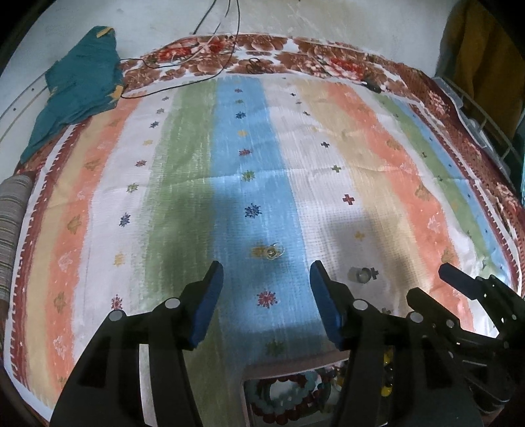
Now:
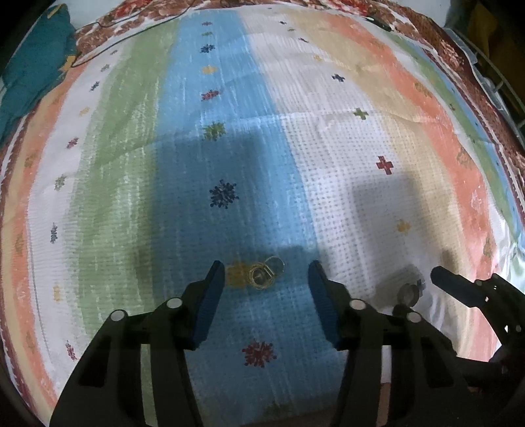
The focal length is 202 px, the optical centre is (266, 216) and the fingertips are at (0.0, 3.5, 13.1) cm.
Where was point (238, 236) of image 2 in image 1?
[260, 232]
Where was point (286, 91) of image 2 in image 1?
[291, 155]
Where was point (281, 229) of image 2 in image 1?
[283, 230]
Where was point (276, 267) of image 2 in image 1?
[280, 250]
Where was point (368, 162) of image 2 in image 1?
[336, 198]
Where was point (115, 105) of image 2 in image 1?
[176, 145]
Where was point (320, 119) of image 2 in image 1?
[309, 173]
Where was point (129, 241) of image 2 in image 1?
[192, 230]
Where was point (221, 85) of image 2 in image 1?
[251, 146]
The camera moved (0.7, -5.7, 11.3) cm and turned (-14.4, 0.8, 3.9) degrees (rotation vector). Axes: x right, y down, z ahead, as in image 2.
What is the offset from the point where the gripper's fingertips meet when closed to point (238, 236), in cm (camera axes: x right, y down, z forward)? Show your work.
Match in image 1: (260, 232)
Lens distortion: small
Corrected for the turn = (260, 232) rotated by (14.4, -0.8, -3.9) degrees = (256, 181)
Shift in y = 181 − 236 = -55 px
Pixels from centre = 181 − 216 = -35 px
Depth = (focal length × move down − pixels from centre × move ahead) / shift = (202 × (-5.7) − (-35) × 11.3) / (-55) = (-1151.4 − (-395.5)) / (-55) = -755.9 / (-55) = 13.7 cm
Right of the camera = (x − centre x) × depth / focal length = (238 − 266) × 13.7 / 202 = -1.9 cm
Down from the camera = (y − centre y) × depth / focal length = (236 − 216) × 13.7 / 202 = 1.4 cm
Offset = (right, down, depth) − fingertips = (-1.9, 1.4, 13.7) − (0.0, 3.5, 13.1) = (-1.9, -2.1, 0.6) cm
If I closed now, would that point be between the fingertips? no
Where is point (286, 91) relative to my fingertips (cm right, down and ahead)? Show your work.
Match in image 1: (291, 155)
Lens distortion: too large to triangulate
Estimated depth ≈ 17.5 cm
Right of the camera ≈ 2.0 cm
Down from the camera ≈ -12.6 cm
Offset = (right, down, depth) − fingertips = (2.0, -12.6, 17.5) − (0.0, 3.5, 13.1) = (2.0, -16.1, 4.4) cm
If I closed now, would that point be between the fingertips? no
